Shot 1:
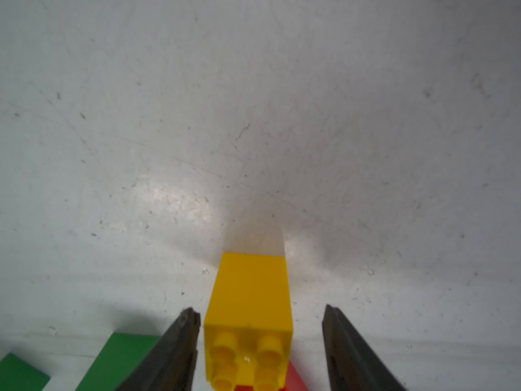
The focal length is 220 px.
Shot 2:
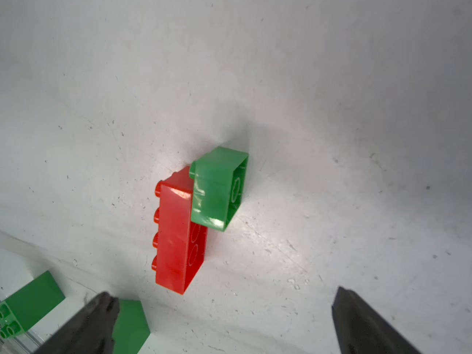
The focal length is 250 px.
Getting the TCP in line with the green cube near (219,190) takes 4 mm to the left and 24 mm up.
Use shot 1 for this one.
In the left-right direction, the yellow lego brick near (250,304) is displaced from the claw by 5 mm to the left.
